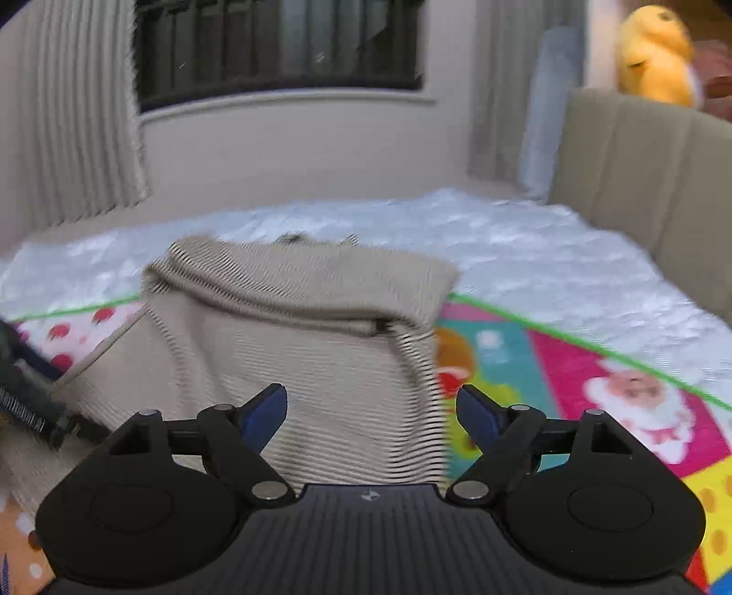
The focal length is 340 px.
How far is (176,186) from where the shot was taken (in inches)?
49.24

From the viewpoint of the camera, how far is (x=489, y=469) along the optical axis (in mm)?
63

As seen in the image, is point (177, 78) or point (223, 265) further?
point (177, 78)

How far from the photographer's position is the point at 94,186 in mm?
1021

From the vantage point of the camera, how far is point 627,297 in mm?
373

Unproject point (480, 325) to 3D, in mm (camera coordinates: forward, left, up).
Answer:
(307, -103, -14)

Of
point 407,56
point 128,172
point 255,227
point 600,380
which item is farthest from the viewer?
point 407,56

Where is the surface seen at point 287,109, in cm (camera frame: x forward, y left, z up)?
(120.6, 34.1, 82.7)

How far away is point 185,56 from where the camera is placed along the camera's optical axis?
1030 millimetres

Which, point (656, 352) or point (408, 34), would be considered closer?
point (656, 352)

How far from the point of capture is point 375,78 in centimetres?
123.4

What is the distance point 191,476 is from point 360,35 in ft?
5.463

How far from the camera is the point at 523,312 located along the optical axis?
1.099 feet

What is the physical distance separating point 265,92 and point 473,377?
54.90 inches

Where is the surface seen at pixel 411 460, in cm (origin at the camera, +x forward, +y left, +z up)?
(17.2, -2.2, -8.2)

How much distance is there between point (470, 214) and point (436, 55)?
3.764 feet

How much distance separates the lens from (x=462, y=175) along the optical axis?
145.8cm

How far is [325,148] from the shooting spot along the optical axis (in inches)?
52.52

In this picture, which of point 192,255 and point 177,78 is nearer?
point 192,255

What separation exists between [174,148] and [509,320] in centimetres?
145.9

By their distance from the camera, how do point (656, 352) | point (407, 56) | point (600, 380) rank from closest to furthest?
point (600, 380), point (656, 352), point (407, 56)

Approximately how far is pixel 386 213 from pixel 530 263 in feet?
0.856

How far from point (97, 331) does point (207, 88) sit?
1326 millimetres
